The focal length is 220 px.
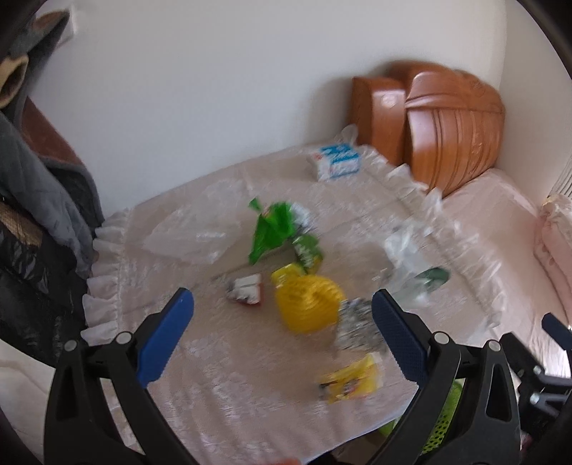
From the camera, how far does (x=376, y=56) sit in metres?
0.427

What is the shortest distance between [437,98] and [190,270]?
2.748 feet

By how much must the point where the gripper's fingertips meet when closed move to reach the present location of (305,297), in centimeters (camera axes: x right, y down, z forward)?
(2.6, 3.6, 10.5)

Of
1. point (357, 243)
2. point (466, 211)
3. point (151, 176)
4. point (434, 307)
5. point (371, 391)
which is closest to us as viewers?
point (371, 391)

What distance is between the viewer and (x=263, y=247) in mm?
307

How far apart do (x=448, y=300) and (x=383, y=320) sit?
11.05 inches

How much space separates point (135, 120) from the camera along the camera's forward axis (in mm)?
353

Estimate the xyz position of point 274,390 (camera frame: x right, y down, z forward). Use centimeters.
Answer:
(-1.0, 19.3, 21.9)

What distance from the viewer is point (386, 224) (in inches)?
14.40

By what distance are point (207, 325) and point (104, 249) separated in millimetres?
313

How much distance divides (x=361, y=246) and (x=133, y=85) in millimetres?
545

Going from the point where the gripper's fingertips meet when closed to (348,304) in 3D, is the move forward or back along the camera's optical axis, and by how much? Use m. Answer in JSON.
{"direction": "forward", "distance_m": 0.110}

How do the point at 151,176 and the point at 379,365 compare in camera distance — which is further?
the point at 151,176

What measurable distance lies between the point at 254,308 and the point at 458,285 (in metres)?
0.336

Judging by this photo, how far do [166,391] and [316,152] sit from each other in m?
0.515

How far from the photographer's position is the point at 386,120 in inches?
18.59

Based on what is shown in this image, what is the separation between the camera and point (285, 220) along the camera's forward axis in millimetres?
309

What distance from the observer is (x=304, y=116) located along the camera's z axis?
1.663ft

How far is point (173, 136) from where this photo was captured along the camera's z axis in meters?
0.418

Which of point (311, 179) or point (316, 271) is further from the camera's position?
point (311, 179)

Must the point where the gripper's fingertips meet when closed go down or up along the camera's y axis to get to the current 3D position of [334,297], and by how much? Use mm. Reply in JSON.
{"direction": "down", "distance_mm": 42}

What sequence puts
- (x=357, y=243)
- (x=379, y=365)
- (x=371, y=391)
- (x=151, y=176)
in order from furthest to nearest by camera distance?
(x=151, y=176)
(x=357, y=243)
(x=379, y=365)
(x=371, y=391)

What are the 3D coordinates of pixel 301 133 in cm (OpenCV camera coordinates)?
(5.1, -26.1, 54.1)

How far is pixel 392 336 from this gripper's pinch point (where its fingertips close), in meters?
0.070

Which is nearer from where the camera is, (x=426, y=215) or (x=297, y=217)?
(x=297, y=217)

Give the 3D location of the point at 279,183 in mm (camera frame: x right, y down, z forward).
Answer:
(-6, -105, 460)

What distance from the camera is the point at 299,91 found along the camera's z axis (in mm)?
454
